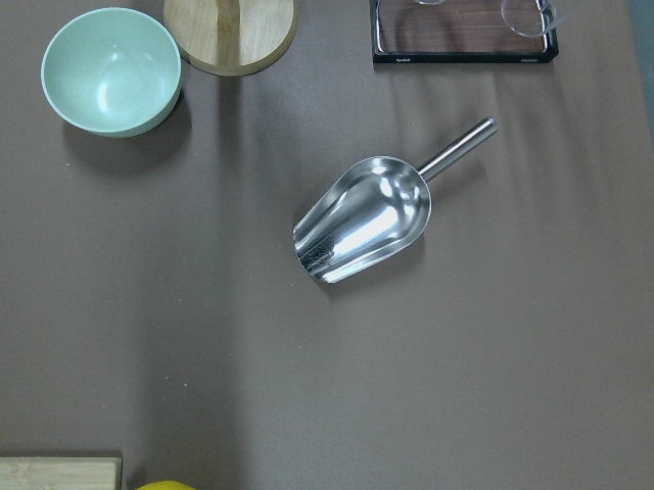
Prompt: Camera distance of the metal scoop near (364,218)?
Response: 48.1 centimeters.

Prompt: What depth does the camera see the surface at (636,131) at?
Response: 54.0 centimeters.

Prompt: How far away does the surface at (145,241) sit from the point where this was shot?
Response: 48.9 centimeters.

